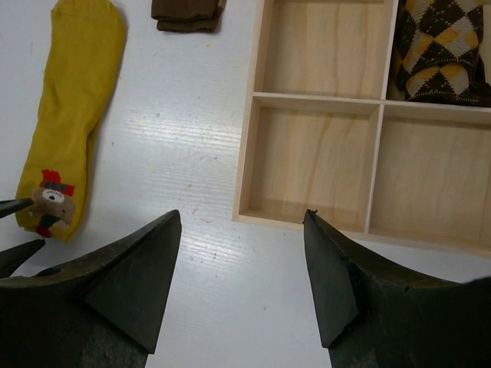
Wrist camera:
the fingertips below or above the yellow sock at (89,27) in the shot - below
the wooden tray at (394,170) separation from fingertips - 19.5 cm
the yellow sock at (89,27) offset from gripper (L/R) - 17.5 cm left
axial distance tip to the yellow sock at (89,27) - 25.7 cm
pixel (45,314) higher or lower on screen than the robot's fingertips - lower
